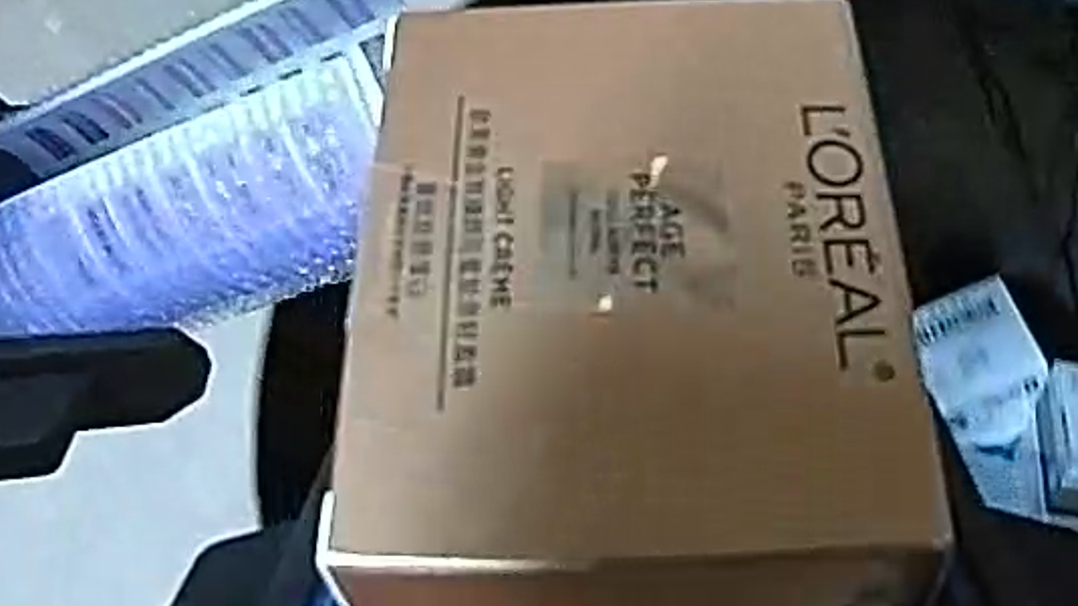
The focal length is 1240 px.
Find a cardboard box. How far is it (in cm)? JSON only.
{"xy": [633, 502], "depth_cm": 8.3}
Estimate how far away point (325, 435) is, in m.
0.298
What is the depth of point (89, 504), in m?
1.140
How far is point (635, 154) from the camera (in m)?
0.102
